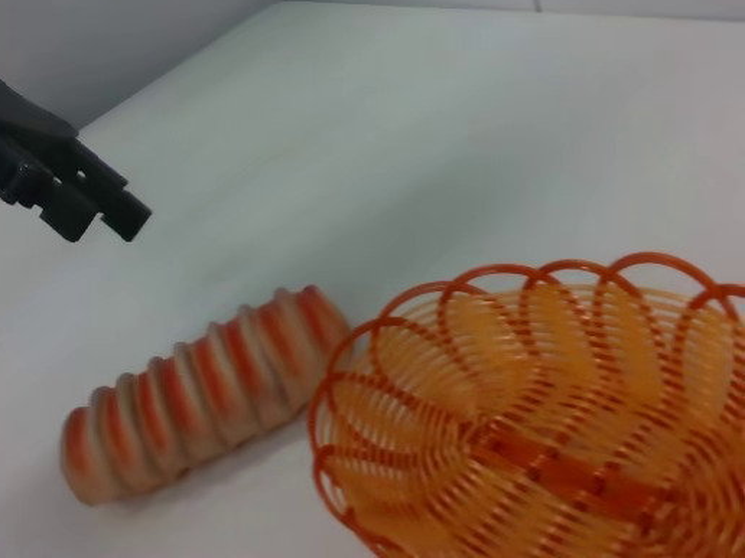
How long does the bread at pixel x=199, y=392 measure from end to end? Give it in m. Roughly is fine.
Roughly 0.14 m.
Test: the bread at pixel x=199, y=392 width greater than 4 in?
No.
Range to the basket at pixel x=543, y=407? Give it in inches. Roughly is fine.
Roughly 13 in.
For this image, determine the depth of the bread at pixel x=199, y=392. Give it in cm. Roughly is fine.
Roughly 38 cm.
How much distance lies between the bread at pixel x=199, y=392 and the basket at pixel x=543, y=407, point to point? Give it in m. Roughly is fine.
Roughly 0.15 m.
